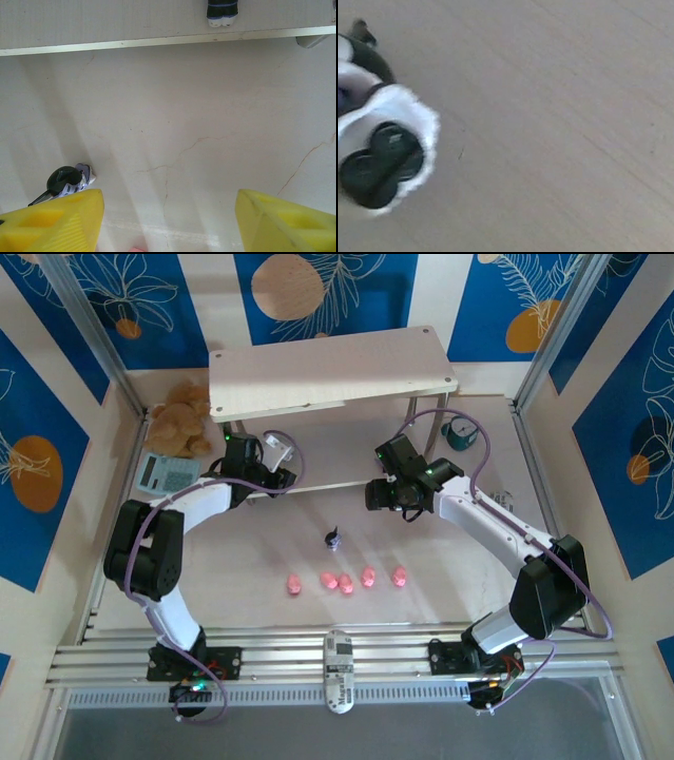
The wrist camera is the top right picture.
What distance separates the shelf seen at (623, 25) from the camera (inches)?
Estimated at 5.9 inches.
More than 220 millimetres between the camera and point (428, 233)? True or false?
false
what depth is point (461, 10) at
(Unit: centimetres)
15.5 centimetres.
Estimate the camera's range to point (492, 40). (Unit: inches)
Estimated at 5.9 inches.
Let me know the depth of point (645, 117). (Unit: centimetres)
That's 13.6 centimetres.
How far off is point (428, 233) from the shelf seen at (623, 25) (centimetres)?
roughly 8.4 centimetres
